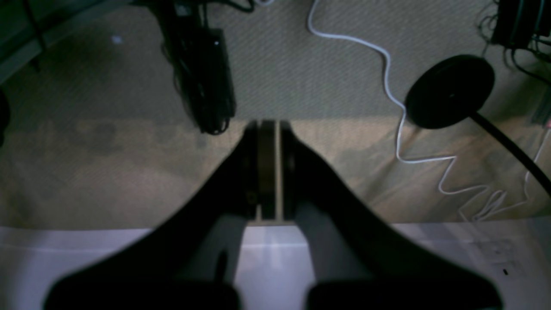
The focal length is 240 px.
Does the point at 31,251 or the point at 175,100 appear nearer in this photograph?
the point at 175,100

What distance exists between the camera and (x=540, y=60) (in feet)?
2.077

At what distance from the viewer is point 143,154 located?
2.472 feet

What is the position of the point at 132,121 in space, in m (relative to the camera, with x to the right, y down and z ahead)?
(-0.410, -0.097, 0.673)

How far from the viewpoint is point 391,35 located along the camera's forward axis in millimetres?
563

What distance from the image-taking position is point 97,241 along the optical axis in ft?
3.256

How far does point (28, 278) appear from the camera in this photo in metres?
0.880

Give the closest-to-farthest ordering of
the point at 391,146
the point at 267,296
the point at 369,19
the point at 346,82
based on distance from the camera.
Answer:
the point at 369,19
the point at 346,82
the point at 391,146
the point at 267,296

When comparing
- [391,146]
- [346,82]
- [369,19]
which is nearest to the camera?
[369,19]

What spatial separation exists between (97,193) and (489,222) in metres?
1.790

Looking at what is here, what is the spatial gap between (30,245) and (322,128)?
124.7 cm

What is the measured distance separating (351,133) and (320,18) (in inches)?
13.91

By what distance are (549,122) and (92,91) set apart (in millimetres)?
1409

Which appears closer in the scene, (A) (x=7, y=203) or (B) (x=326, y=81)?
(B) (x=326, y=81)

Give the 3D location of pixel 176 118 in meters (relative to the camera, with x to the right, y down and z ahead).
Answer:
(-0.283, -0.105, 0.676)

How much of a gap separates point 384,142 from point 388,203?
1.180 feet

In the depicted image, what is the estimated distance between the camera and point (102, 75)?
1.911 ft

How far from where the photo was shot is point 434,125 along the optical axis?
0.730 meters

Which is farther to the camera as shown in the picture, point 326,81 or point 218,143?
point 218,143

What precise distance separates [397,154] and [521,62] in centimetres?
40.0

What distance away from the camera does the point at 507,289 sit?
102.0 centimetres

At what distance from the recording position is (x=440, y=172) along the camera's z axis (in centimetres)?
90.1

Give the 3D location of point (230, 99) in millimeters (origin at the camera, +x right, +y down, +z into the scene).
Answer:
(-115, -143, 608)
